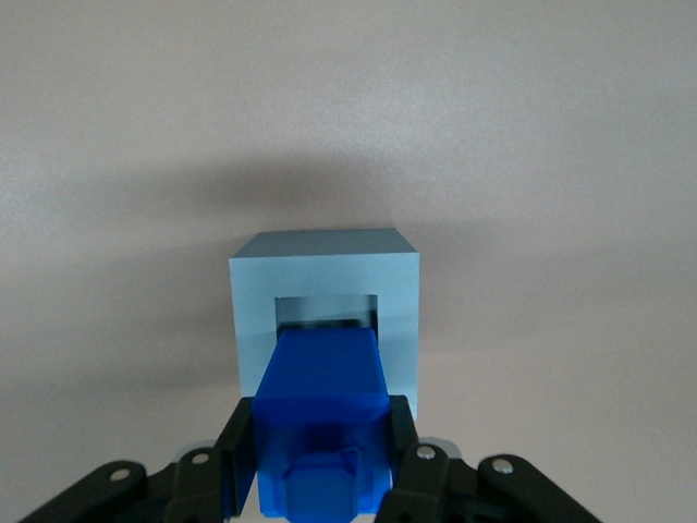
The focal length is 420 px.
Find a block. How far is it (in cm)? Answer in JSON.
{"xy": [350, 277], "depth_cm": 20.1}
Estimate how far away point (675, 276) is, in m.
0.294
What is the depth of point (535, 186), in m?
0.276
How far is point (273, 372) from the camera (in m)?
0.157
